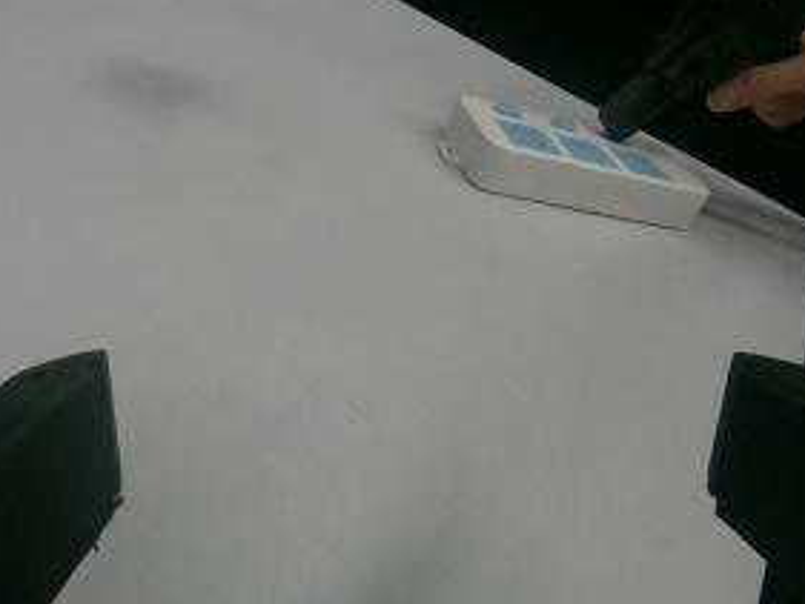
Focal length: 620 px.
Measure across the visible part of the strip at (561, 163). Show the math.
Actual span: about 17.0 cm
Opposite edges: (446, 133), (706, 202)
Span in the image = sqrt((706 - 446)^2 + (202 - 133)^2) = 269 px
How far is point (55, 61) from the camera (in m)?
0.31
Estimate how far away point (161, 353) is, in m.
0.20
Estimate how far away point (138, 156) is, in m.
0.28
